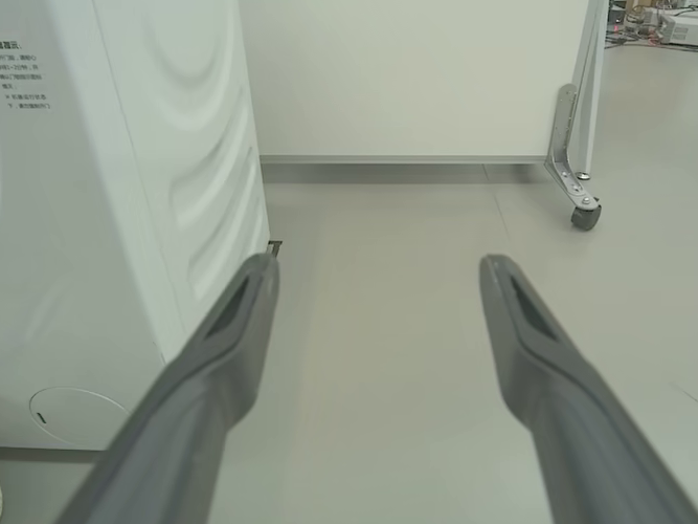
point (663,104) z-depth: 1572 millimeters.
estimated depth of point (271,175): 1212 millimeters.
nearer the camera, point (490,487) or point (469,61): Point (490,487).
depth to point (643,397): 653 millimeters.
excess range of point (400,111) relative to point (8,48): 698 millimeters.
